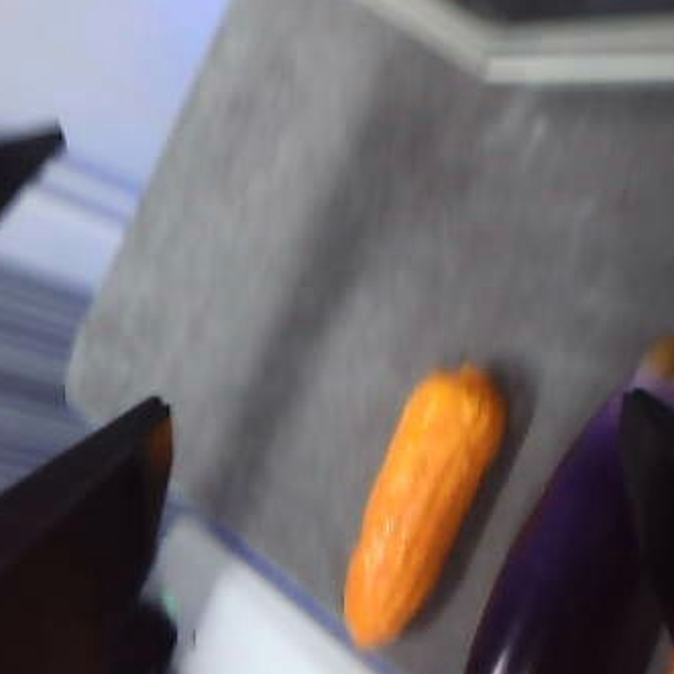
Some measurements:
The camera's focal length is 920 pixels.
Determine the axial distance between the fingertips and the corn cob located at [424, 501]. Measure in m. That'd be 0.239 m.
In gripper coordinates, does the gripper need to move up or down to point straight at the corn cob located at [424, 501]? Move the gripper down.
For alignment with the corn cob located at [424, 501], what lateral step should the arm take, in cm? Should be 1.3 cm to the right.
